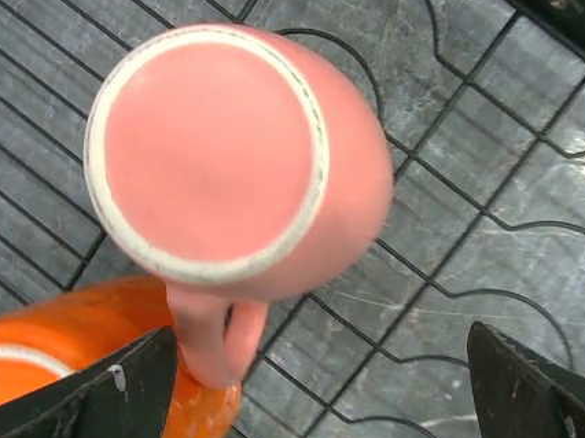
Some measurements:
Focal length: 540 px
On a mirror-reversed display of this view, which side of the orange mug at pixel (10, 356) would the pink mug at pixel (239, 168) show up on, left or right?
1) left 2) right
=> 1)
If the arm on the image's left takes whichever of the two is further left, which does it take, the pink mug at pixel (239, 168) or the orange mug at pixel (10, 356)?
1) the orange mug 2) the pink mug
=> 1)
